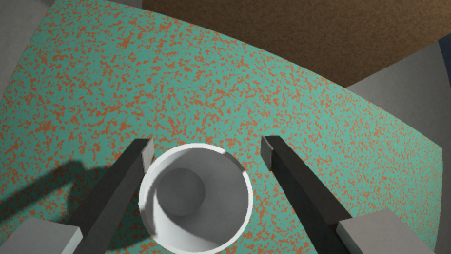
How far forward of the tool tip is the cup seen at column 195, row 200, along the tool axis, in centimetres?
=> Approx. 4.5 cm.
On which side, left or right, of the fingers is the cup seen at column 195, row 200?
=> Left.
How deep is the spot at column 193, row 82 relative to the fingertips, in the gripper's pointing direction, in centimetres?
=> Approx. 10.3 cm.
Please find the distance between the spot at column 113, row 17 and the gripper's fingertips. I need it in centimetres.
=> Approx. 18.9 cm.
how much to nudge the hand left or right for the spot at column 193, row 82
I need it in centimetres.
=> Left by 1.3 cm.
